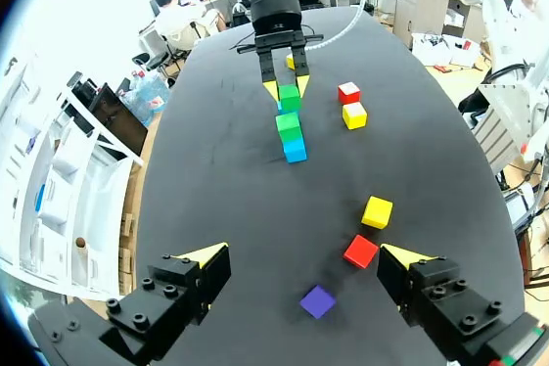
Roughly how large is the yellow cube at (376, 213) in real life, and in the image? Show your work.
Real span ~ 3.7 cm
Edge pixels: (372, 227), (382, 199)
Span in pixels = sqrt((382 - 372)**2 + (227 - 199)**2) = 30 px
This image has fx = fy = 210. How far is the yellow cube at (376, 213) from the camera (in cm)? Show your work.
Depth = focal length * real span / span in pixels = 210 * 3.7 / 30 = 25.9 cm
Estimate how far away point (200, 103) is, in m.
0.432
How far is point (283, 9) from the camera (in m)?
0.199
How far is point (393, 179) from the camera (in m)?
0.284
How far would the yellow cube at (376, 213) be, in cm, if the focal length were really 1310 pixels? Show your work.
Depth = focal length * real span / span in pixels = 1310 * 3.7 / 30 = 161.6 cm
